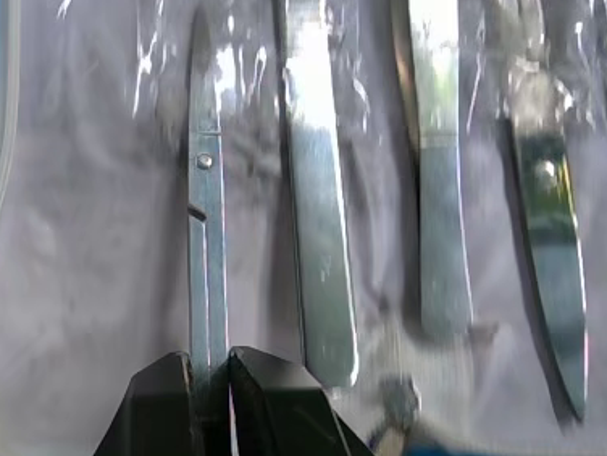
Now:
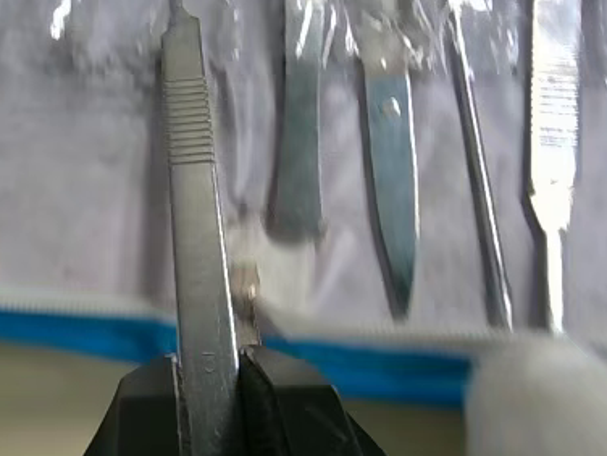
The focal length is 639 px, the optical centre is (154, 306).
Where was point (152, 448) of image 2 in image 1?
on the gripper
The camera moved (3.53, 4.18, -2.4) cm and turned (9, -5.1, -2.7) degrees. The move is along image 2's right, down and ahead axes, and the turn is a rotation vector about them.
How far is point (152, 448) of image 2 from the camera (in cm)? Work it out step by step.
Match in image 1: it moves with the camera, so can't triangulate
Estimated depth ≈ 7.0 cm
